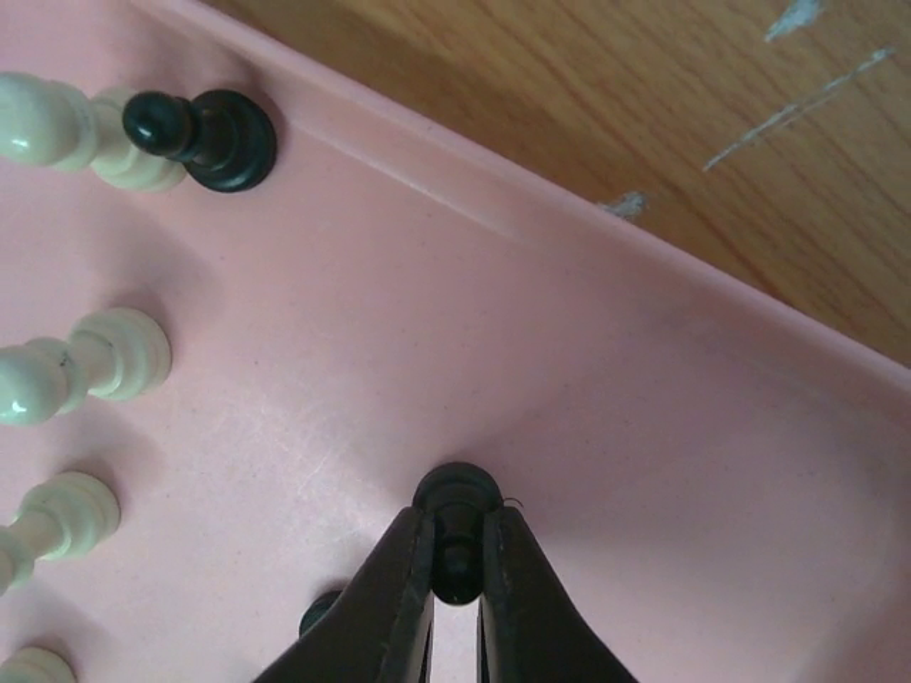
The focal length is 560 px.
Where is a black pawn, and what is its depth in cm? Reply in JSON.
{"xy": [219, 134], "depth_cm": 7.9}
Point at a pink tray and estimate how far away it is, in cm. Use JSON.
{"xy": [385, 313], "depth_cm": 9.5}
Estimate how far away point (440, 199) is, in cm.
8.9
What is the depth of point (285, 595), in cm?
10.9
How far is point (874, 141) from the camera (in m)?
0.082
